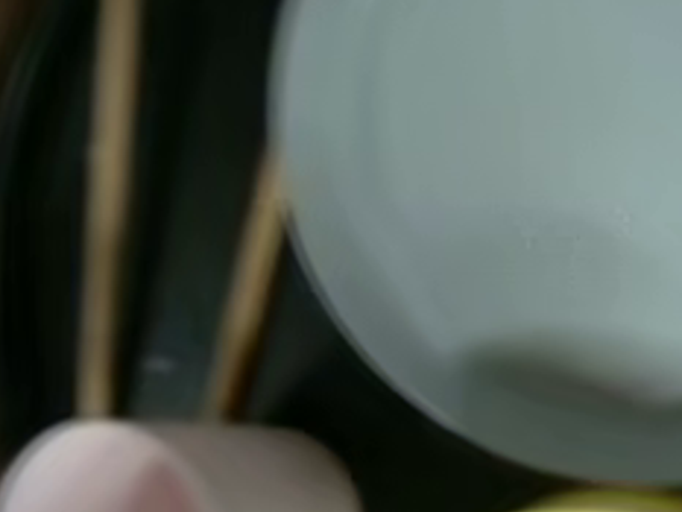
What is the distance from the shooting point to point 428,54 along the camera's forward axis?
0.873 ft

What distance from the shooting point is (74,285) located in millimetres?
337

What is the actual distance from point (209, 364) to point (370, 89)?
109mm

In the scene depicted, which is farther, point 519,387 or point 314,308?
point 314,308

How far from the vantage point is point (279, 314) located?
306 millimetres

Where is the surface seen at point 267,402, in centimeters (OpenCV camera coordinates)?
(-2.3, 4.8, 31.3)

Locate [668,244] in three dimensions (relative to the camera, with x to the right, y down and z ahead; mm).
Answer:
(88, -3, 247)

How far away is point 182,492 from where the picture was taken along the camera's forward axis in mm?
269

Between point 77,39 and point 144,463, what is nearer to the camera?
point 144,463

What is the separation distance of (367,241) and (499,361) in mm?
52

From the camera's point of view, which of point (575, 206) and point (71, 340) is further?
point (71, 340)

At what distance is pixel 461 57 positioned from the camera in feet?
0.861

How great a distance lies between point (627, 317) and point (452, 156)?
0.067 metres

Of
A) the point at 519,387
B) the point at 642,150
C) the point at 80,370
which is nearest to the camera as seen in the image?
the point at 642,150

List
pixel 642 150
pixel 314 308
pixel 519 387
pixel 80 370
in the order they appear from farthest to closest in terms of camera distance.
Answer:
pixel 80 370 > pixel 314 308 > pixel 519 387 > pixel 642 150

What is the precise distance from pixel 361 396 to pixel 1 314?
13.0cm

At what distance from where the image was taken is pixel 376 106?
274 millimetres

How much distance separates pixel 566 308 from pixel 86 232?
0.165 m

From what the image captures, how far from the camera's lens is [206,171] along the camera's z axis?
1.005ft

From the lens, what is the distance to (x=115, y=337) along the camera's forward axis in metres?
0.329

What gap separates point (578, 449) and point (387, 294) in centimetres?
7.0

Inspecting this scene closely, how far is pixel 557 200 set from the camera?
0.258 meters

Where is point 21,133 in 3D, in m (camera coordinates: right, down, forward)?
(-0.103, -0.040, 0.320)
